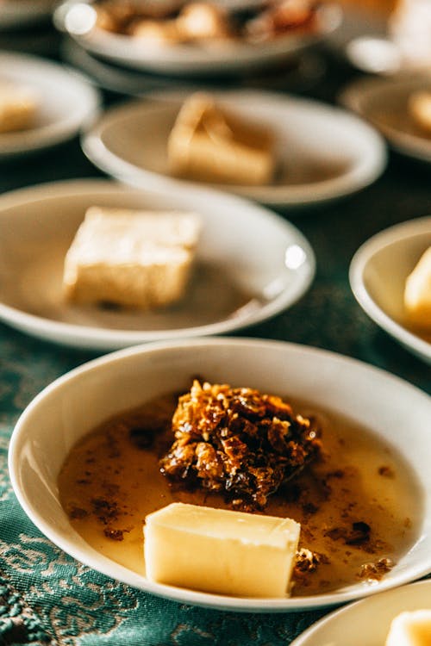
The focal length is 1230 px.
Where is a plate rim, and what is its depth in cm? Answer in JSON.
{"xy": [254, 193], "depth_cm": 57.8}
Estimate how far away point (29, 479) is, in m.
0.369
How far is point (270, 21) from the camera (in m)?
0.751
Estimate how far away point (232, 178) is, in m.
0.619
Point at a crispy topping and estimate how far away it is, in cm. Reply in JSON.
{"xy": [238, 443], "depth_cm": 38.8}
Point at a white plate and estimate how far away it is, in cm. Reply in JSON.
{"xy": [297, 132], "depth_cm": 68.2}
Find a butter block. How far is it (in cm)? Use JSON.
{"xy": [220, 549], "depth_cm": 34.4}
